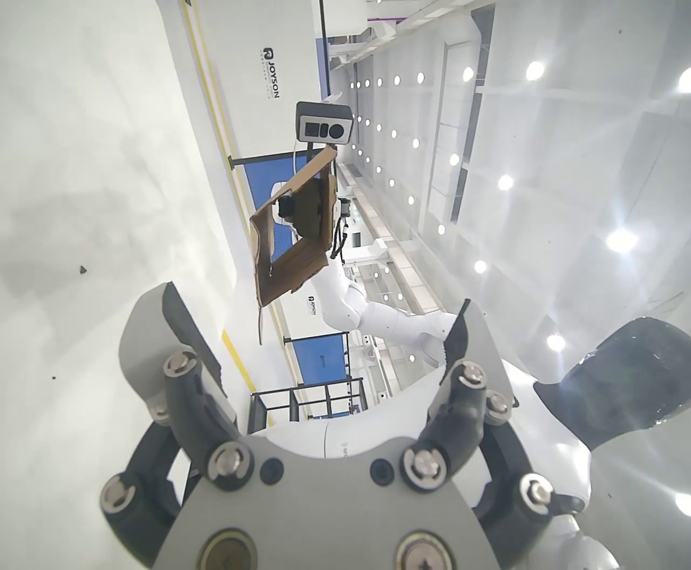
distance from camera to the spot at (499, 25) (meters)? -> 3.723 m
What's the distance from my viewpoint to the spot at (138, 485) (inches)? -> 2.5 in
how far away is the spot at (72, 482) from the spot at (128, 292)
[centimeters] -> 19.1 cm
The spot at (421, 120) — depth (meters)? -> 5.827 m
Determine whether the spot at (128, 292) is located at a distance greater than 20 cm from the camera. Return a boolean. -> true
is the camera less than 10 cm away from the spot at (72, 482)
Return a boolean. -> false
